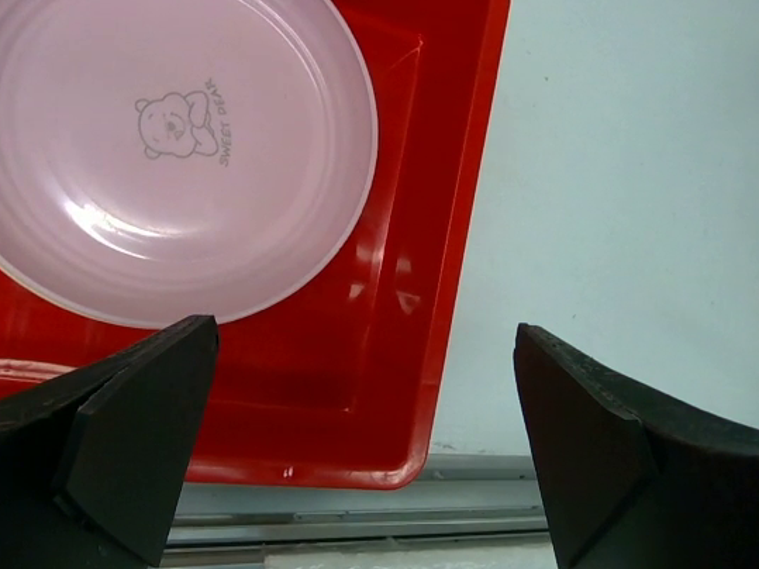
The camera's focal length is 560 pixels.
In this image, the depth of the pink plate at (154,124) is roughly 10.5 inches.
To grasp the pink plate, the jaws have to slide left.
